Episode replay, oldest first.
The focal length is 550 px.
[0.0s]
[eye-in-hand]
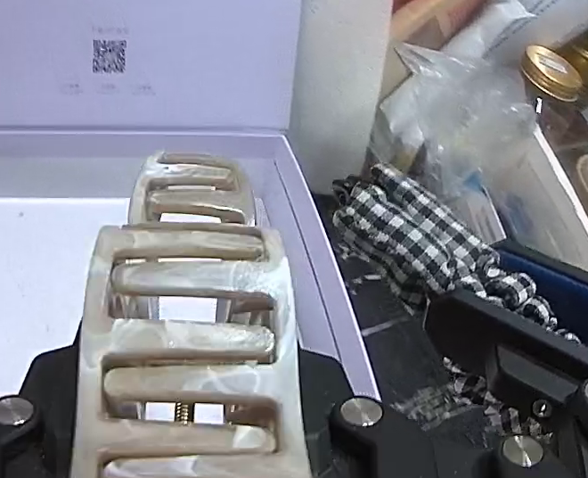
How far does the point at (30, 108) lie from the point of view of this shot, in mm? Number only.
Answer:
280
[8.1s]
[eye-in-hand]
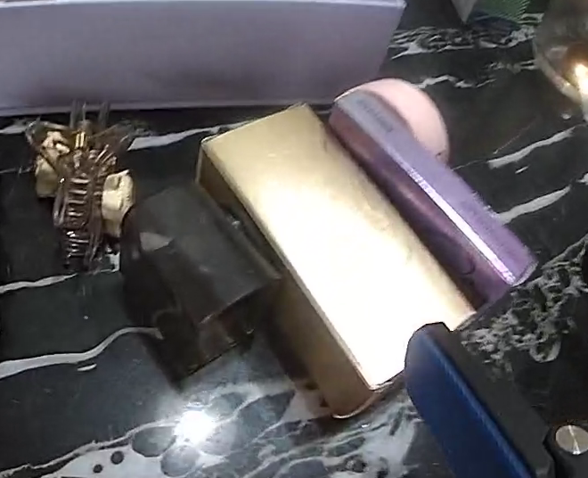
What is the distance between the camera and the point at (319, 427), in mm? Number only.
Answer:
179
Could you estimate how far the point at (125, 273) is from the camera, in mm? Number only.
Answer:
180
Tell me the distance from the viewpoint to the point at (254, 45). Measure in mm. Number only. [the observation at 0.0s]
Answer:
306
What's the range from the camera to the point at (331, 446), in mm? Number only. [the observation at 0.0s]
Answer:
82
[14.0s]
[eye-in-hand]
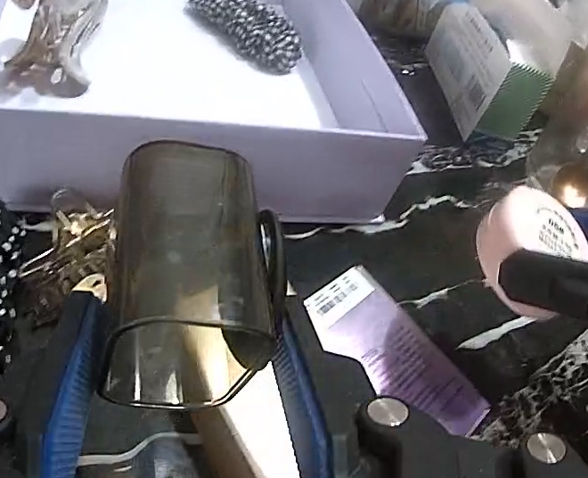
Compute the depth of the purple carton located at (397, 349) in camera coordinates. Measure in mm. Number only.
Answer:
227
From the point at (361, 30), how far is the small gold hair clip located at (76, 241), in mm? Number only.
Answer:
211
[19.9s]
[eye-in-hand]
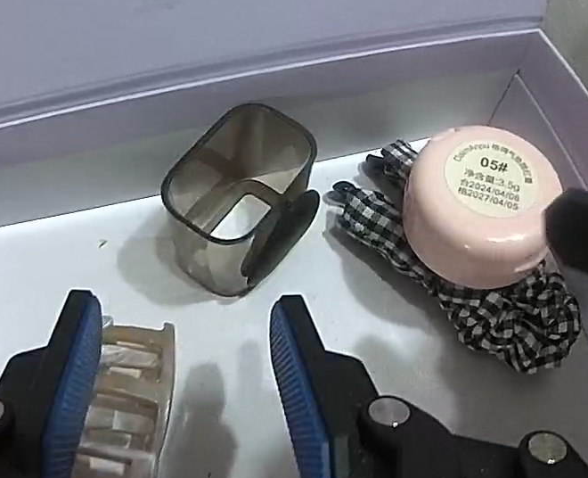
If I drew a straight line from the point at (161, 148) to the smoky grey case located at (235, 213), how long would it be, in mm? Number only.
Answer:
37
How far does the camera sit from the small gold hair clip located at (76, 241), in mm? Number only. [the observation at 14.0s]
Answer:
187
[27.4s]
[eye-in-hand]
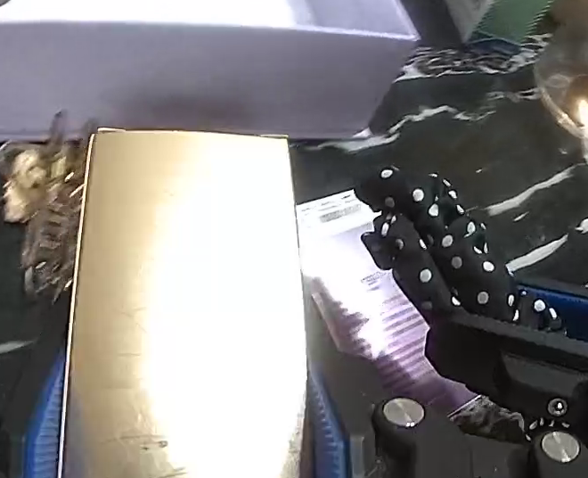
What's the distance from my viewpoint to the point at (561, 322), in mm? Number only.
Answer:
135
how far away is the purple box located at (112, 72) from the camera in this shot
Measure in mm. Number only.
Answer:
171
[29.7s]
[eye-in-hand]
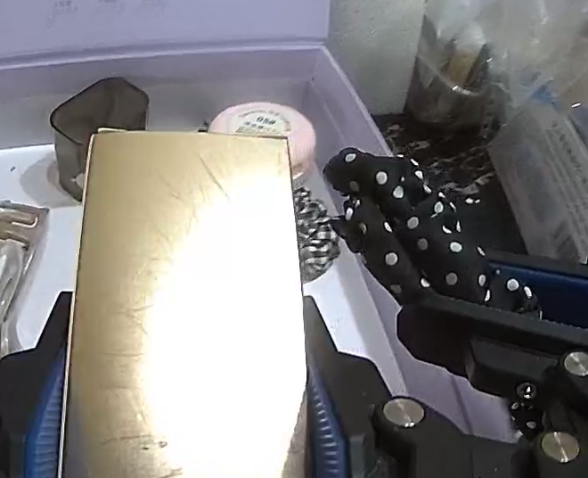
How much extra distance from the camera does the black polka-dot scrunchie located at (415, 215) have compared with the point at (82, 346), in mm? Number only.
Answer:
43
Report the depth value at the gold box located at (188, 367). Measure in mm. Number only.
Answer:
96
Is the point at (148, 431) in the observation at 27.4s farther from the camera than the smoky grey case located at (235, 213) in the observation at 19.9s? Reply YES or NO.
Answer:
NO
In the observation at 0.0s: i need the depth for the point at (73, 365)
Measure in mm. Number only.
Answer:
88
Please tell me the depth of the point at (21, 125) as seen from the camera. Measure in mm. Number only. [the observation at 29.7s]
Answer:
247
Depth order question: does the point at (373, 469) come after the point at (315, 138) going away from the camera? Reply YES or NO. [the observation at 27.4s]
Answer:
NO
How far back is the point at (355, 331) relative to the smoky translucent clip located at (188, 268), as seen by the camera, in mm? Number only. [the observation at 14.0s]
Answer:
134
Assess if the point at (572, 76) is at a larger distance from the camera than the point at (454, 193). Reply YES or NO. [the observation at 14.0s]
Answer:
YES
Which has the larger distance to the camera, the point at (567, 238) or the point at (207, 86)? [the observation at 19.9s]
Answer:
point at (207, 86)
